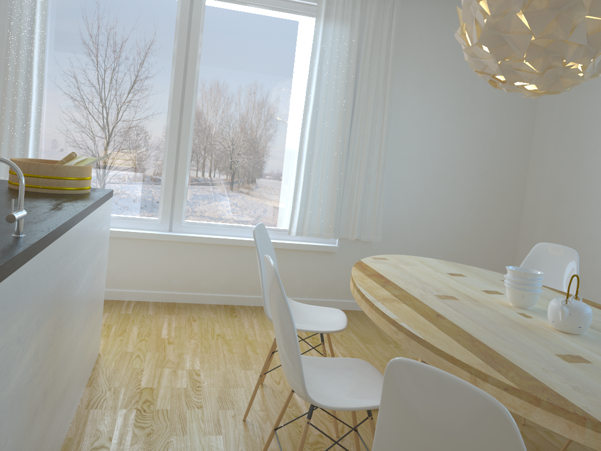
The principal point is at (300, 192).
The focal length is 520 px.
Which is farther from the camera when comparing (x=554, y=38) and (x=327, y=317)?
(x=327, y=317)

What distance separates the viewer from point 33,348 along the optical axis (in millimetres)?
1486

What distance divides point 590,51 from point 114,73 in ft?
10.6

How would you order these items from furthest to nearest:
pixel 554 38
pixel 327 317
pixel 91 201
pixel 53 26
pixel 53 26, pixel 327 317, pixel 91 201, pixel 554 38

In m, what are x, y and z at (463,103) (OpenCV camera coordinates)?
(1.40, -0.77, 4.47)

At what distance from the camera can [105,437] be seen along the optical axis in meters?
2.17

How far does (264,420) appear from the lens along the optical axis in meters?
2.46

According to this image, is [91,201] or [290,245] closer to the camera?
[91,201]

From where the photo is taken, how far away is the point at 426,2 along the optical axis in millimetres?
4313

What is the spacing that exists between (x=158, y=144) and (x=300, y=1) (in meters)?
1.59

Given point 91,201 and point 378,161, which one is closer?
point 91,201

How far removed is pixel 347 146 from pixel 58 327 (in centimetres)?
279

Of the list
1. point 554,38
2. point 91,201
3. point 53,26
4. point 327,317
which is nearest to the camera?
point 554,38

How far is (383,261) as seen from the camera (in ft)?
9.43

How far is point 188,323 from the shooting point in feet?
12.0

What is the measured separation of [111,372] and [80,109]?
205cm

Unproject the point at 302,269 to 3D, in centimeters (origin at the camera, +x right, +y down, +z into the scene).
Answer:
(2, 64, 430)

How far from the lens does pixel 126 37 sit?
3921 millimetres

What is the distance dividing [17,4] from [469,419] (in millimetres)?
3886

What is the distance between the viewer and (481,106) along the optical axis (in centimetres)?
451

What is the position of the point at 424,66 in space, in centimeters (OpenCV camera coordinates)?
(104, -106, 436)

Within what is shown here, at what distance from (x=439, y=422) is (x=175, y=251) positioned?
11.0 ft

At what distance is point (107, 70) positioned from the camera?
12.8 ft
